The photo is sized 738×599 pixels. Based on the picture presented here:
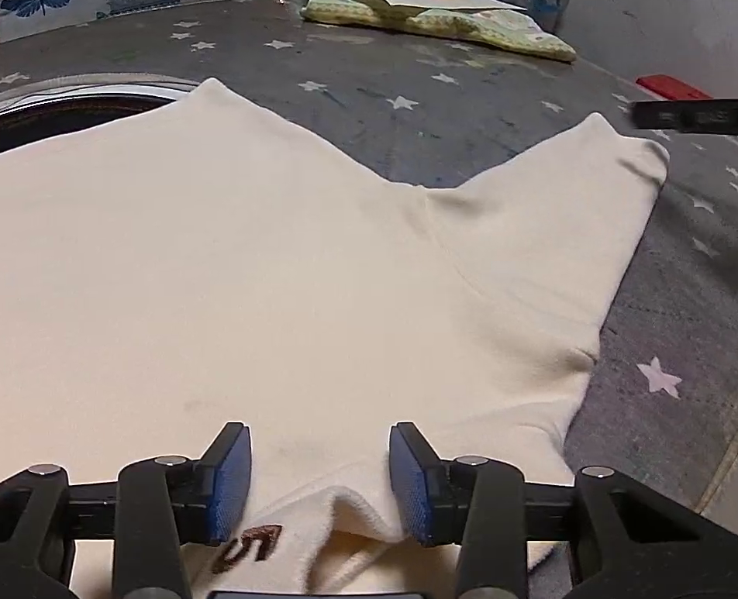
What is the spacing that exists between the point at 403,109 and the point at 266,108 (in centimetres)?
10.0

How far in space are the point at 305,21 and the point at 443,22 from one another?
0.151m

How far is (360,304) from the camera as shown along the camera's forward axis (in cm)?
22.5

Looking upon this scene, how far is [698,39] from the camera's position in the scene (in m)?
1.373

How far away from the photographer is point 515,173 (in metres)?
0.326

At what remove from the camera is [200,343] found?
7.84 inches

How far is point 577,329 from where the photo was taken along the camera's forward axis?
229 millimetres

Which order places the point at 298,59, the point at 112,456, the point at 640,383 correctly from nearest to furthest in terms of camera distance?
the point at 112,456 < the point at 640,383 < the point at 298,59

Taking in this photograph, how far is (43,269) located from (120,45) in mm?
355

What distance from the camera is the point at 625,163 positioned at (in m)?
0.362

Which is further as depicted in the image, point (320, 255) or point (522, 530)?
point (320, 255)

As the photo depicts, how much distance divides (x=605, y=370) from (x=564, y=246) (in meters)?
0.080

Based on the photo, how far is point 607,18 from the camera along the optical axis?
1560 mm

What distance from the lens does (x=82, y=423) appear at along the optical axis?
164 mm

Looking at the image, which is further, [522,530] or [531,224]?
[531,224]

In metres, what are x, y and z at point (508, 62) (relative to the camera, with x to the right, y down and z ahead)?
(0.150, -0.247, 0.558)

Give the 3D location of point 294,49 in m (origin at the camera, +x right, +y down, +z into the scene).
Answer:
(-0.065, -0.228, 0.489)
